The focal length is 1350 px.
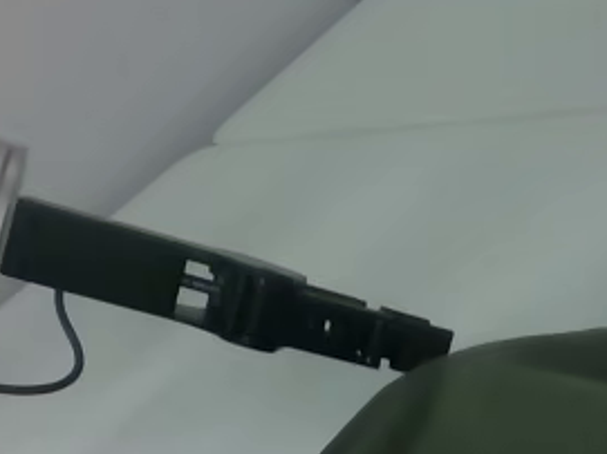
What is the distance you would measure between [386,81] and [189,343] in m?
0.26

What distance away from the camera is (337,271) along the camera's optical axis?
65.7 centimetres

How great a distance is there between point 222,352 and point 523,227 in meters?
0.16

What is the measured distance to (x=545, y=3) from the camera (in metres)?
0.82

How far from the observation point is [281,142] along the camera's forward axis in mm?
881

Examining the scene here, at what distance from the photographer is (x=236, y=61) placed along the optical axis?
40.70 inches

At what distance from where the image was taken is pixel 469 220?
621 millimetres

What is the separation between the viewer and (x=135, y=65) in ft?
3.24

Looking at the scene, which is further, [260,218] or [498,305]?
[260,218]

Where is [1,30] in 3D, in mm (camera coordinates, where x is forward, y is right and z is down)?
(933, -200, -130)

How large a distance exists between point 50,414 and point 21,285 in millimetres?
246

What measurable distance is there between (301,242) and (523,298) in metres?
0.20

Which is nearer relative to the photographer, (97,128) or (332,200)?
(332,200)

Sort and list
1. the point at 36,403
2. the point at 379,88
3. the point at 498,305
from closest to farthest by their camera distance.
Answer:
the point at 498,305, the point at 36,403, the point at 379,88

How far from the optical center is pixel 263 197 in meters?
0.81

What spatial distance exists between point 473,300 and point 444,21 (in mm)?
384

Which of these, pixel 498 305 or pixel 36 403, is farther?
pixel 36 403

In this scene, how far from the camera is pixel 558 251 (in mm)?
548

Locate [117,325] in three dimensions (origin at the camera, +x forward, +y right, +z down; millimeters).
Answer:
(763, -104, 55)

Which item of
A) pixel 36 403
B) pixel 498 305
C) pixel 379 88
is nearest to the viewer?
pixel 498 305

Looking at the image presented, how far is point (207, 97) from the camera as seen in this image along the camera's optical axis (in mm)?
1022

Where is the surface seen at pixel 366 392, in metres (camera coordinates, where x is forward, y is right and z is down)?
(0.538, 0.025, 0.066)
